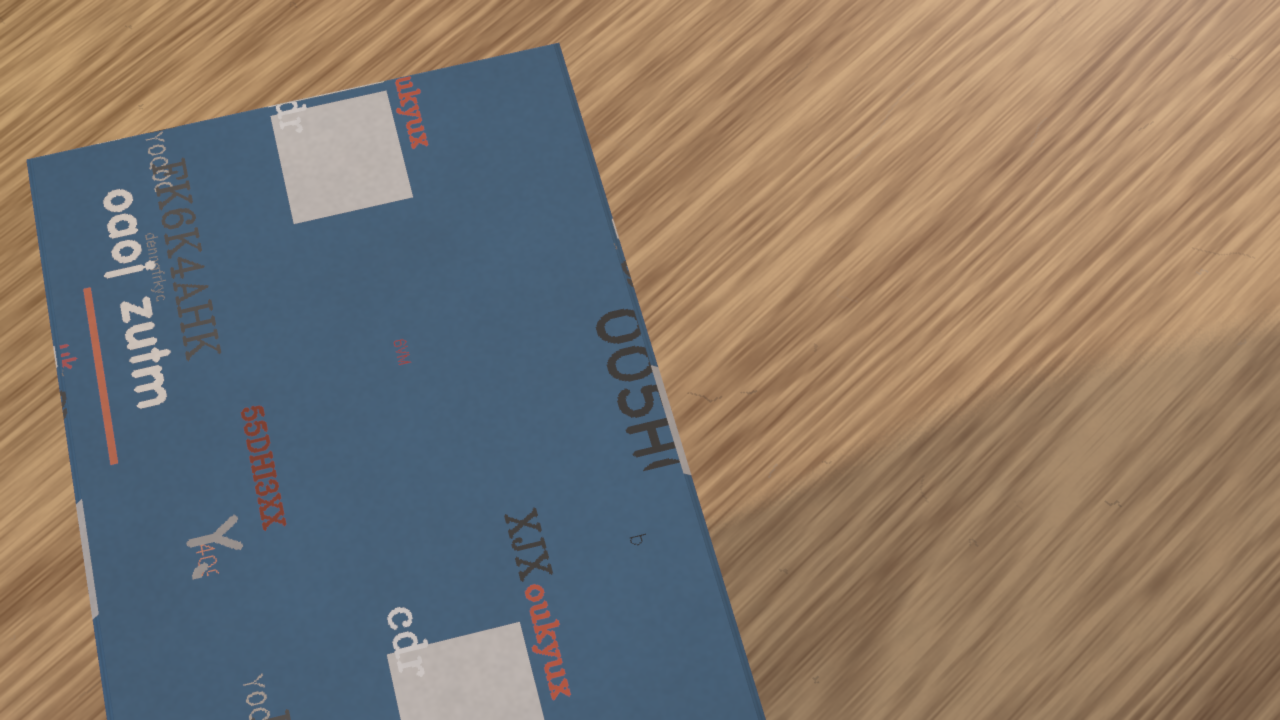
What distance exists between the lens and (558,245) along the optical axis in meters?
0.24

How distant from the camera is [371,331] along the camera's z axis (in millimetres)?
238

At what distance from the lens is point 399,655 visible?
21.9 cm

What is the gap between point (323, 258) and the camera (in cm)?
24.3

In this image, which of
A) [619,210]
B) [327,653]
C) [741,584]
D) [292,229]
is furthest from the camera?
[619,210]

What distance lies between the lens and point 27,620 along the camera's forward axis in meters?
0.41

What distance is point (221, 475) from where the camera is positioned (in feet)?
0.75

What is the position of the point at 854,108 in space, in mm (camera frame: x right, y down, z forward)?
(43, -50, 460)

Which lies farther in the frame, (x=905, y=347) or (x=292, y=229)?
(x=905, y=347)

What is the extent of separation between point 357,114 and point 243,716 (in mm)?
71

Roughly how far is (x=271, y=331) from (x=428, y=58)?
23.9 cm

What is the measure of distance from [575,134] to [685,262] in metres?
0.19

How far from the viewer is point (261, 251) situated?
24.4 cm

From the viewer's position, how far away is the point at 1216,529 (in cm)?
40.9

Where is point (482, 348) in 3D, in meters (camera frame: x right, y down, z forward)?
(-0.016, -0.001, 0.237)

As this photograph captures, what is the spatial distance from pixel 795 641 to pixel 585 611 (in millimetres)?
184

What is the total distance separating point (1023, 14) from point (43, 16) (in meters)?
0.20

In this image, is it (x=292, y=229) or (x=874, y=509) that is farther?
(x=874, y=509)

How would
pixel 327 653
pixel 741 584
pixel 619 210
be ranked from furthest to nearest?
1. pixel 619 210
2. pixel 741 584
3. pixel 327 653

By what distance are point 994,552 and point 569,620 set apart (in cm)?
20.0

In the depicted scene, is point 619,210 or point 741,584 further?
point 619,210

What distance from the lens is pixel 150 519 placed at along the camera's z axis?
0.23 m

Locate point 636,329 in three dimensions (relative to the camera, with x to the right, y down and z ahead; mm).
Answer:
(0, -3, 237)
